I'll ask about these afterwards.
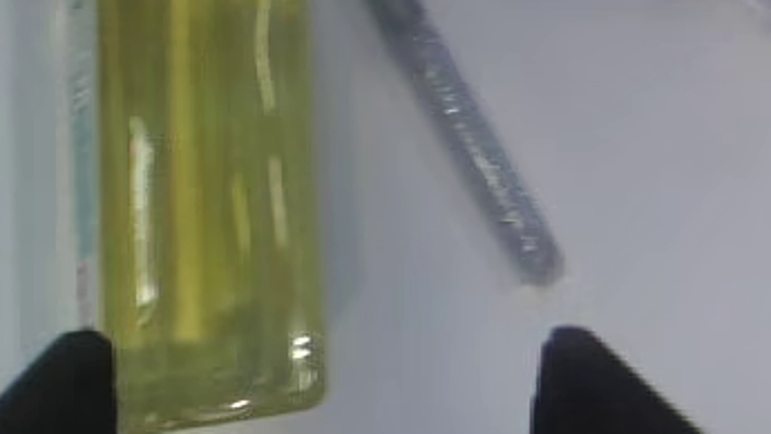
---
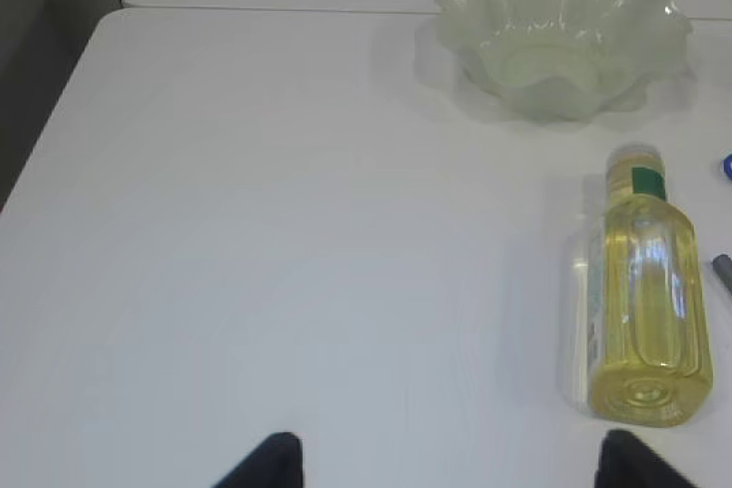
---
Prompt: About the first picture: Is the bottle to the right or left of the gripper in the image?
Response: Left.

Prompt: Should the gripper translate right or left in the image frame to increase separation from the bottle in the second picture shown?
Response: Left.

